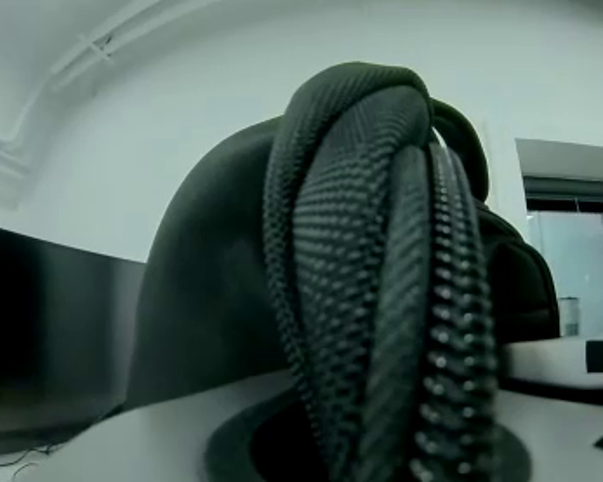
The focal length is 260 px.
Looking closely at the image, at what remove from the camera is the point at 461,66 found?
34.50 inches

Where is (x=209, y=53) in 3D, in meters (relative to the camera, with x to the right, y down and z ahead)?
(-0.656, -1.236, 1.521)

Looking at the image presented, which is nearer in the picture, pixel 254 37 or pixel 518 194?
pixel 518 194

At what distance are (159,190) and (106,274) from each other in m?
0.949

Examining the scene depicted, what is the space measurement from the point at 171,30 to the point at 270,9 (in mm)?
957

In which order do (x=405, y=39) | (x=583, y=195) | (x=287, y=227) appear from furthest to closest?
(x=405, y=39) → (x=583, y=195) → (x=287, y=227)

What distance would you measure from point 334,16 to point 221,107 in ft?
2.711

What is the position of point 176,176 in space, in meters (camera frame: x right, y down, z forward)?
(-0.643, -0.321, 1.290)

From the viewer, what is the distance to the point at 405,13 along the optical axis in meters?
1.053

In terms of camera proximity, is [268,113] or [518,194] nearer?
[518,194]

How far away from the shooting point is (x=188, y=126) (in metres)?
1.364

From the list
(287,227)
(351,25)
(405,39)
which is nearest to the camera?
(287,227)

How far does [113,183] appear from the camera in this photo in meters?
1.519

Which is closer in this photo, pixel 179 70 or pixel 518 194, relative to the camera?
pixel 518 194

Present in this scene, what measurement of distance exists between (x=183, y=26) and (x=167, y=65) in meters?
0.439

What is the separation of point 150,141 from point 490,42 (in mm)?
1924

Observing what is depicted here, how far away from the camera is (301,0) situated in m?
1.358

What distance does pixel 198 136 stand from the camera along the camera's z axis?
1304 mm

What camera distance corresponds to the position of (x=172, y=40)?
1.795 m

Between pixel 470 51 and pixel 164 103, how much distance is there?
177.7 centimetres

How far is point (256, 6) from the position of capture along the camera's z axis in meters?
1.514

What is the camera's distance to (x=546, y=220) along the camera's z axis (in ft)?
2.805

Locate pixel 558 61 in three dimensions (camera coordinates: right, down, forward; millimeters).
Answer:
(1150, -845, 703)
